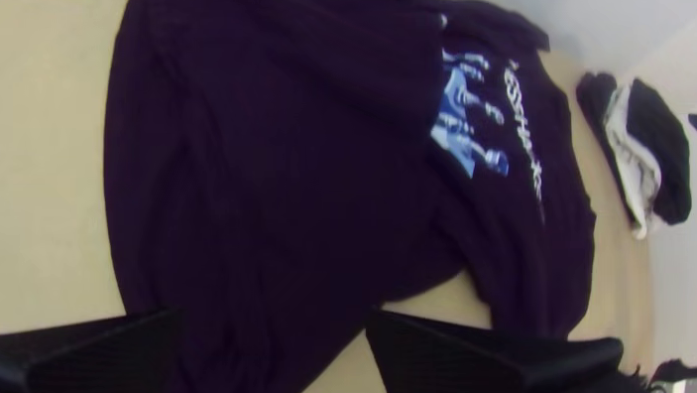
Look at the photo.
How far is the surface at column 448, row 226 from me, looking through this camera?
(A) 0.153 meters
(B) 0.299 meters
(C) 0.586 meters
B
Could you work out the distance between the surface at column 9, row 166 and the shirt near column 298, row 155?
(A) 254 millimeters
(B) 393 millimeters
A
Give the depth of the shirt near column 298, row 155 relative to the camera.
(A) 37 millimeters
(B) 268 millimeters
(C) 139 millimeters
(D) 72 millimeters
B
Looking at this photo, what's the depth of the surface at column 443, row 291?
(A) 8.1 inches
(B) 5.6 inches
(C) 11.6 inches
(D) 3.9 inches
C
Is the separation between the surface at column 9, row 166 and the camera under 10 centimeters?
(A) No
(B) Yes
A
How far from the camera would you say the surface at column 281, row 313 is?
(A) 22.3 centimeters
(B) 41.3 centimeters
A
